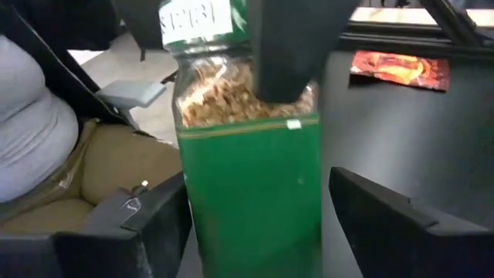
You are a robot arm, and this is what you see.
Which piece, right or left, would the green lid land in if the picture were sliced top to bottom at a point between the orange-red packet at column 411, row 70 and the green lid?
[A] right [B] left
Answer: B
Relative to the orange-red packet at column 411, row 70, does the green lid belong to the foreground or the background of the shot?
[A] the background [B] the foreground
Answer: B
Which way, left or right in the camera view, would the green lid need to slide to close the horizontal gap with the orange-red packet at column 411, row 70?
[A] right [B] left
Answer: A
